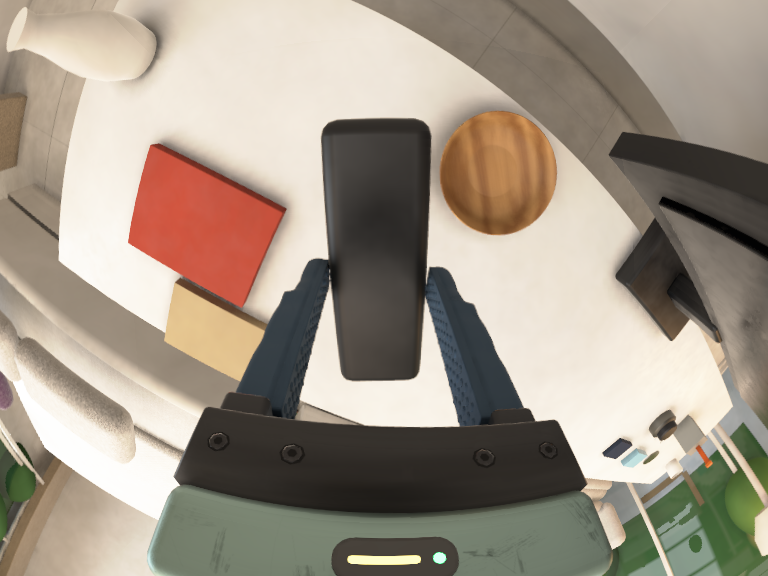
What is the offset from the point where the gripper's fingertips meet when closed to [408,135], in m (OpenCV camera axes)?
(0.013, -0.059, -0.043)

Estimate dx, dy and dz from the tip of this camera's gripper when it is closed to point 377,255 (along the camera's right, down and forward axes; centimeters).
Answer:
(0.0, -0.9, -1.8)

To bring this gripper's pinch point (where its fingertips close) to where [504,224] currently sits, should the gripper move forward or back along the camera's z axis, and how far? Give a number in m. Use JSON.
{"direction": "forward", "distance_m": 0.284}

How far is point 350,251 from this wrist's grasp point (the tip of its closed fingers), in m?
0.025

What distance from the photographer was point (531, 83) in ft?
3.116

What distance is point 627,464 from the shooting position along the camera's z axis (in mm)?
909

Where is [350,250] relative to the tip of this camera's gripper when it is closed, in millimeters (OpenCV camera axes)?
(-13, -12, -19)

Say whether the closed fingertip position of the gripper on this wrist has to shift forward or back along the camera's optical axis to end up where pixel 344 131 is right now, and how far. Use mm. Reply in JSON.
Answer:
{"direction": "back", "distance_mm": 44}

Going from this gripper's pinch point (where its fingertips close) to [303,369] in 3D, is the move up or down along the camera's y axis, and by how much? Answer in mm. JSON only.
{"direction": "down", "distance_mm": 33}

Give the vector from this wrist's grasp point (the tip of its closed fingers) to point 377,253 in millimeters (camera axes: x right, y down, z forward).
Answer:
(0, -10, -18)

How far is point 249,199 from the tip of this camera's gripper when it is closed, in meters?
0.347

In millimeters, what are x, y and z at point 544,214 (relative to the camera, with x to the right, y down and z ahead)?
(266, -122, 473)

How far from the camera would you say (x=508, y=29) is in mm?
850

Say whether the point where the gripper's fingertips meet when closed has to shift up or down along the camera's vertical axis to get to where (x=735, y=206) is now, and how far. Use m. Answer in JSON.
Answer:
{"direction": "up", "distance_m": 0.051}

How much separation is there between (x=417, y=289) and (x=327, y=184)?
0.068 metres

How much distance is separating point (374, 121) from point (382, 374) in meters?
0.138

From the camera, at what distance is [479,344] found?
106 mm

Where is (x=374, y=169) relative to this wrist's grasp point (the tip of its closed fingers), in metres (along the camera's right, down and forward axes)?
(-0.001, -0.045, -0.037)

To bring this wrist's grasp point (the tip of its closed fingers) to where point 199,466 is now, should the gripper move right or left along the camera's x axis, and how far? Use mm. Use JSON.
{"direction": "left", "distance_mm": 31}

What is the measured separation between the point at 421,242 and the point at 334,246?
4.1 centimetres
